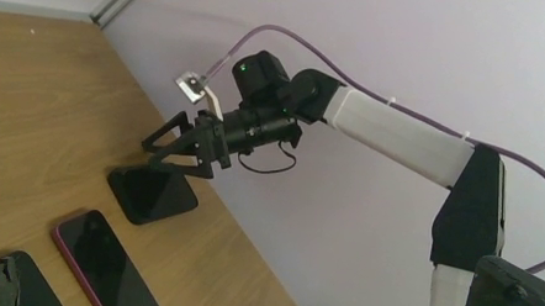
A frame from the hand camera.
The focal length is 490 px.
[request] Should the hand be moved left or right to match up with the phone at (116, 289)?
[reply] left
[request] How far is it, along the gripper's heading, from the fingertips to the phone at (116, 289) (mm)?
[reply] It's 281 millimeters.
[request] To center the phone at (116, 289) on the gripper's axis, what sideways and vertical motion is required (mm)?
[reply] It's 118 millimeters to the left and 283 millimeters down.
